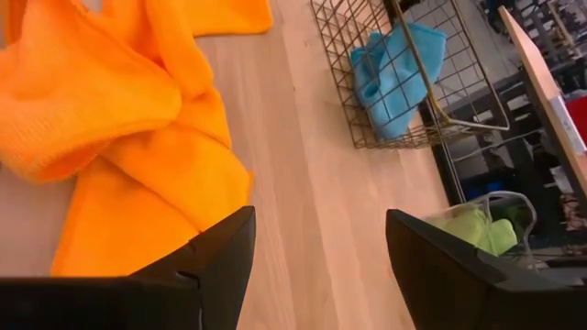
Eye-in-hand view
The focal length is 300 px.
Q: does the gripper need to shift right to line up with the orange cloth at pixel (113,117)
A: No
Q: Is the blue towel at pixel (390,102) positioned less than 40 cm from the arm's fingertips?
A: Yes
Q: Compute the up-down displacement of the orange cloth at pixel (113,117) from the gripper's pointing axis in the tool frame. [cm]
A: Up 2.6 cm
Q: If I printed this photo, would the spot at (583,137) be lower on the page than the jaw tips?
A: No
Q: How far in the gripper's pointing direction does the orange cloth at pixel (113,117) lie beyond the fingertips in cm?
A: 5.7 cm
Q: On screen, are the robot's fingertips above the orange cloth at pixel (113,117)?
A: No
